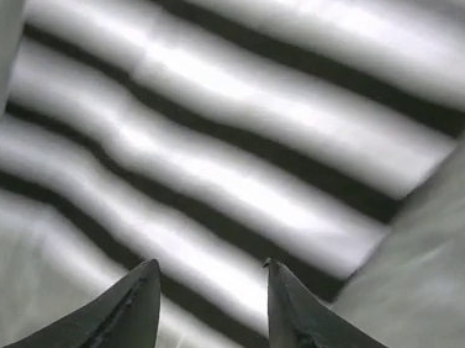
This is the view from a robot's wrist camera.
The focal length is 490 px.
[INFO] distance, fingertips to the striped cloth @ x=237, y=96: 0.092 m
